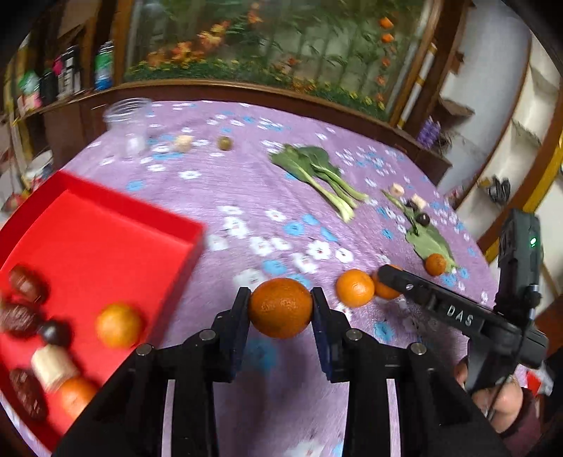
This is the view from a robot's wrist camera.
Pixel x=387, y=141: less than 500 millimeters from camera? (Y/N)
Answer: N.
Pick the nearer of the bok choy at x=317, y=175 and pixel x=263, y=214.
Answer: Pixel x=263, y=214.
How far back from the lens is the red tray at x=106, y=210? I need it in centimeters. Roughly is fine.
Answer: Approx. 18 centimeters.
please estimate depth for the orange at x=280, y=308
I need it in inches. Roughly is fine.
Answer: Approx. 4 inches.
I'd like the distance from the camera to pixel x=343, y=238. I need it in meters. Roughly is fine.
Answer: Approx. 0.25 meters.
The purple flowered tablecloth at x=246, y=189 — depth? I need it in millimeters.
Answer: Approx. 271 millimeters.
